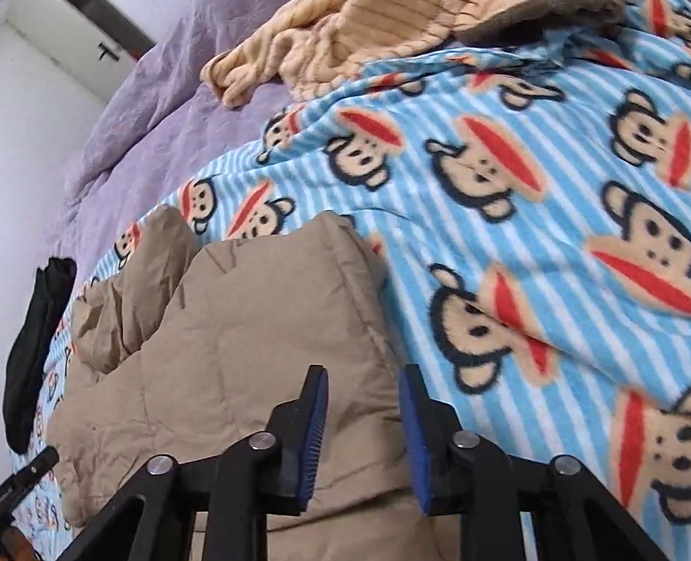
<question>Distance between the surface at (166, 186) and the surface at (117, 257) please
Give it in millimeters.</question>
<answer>132 millimetres</answer>
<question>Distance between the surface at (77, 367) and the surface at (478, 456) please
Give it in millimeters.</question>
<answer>477 millimetres</answer>
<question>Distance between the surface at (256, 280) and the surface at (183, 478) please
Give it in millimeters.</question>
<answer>164 millimetres</answer>
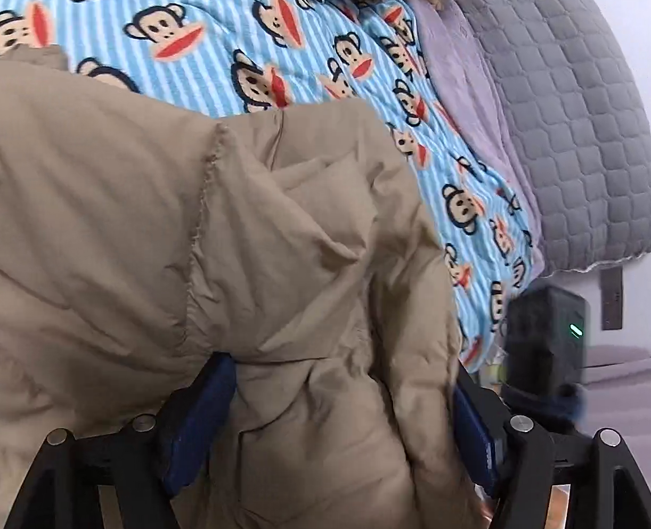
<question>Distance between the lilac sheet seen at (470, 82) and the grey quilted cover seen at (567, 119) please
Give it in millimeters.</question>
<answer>323 millimetres</answer>
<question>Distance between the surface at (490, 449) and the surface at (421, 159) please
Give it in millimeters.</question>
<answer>407 millimetres</answer>
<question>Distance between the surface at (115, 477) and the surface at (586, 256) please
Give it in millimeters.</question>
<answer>1013 millimetres</answer>
